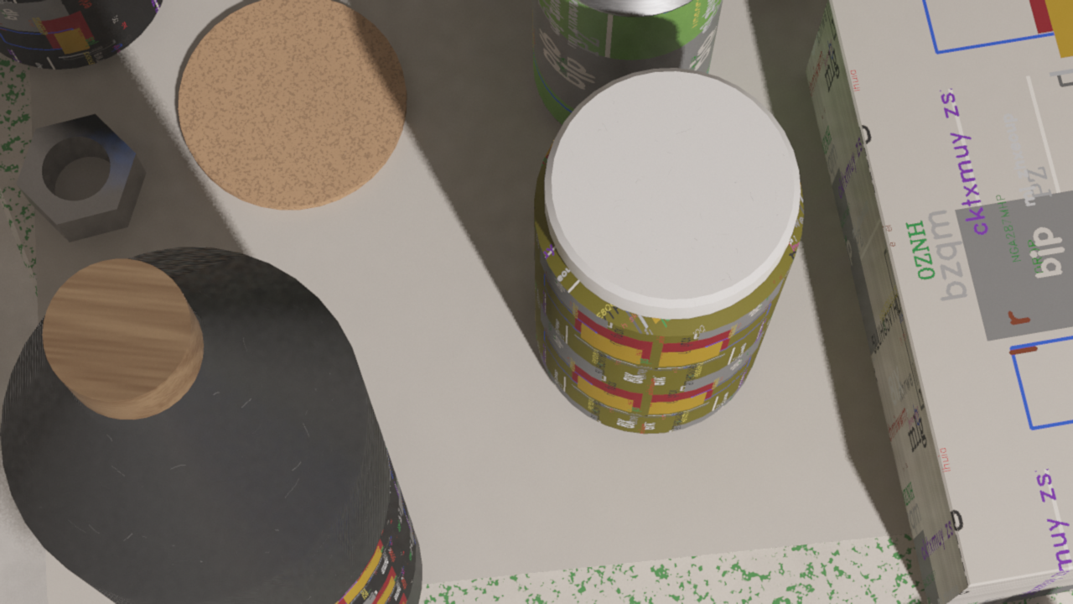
Question: Can you tell how far the jar seen at <661, 247> is from the camera?
1: 1241 millimeters
2: 575 millimeters
3: 845 millimeters
4: 392 millimeters
Answer: 2

Question: The coaster seen at <292, 103> nearer to the lens than the bottle seen at <204, 440>?
1: No
2: Yes
Answer: 1

Question: Measured from the camera, is the spot at pixel <961, 544> farther than the spot at pixel <257, 23>?
1: Yes
2: No
Answer: 2

Question: Work out how far the spot at pixel <379, 595> is from the camera's viewpoint.
1: 592 millimeters
2: 295 millimeters
3: 1188 millimeters
Answer: 1

Question: Camera-to-nut seen at <70, 148> range?
1: 735 millimeters
2: 1055 millimeters
Answer: 1

Question: Range to the spot at pixel <899, 268>?
1: 664 millimeters
2: 1341 millimeters
Answer: 1

Question: Work out how far the bottle seen at <204, 440> is from the jar seen at <661, 247>.
1: 91 millimeters
2: 783 millimeters
3: 382 millimeters
4: 186 millimeters
Answer: 4

Question: Depth of the spot at pixel <585, 305> from the viewer?
1: 1025 millimeters
2: 340 millimeters
3: 590 millimeters
Answer: 3

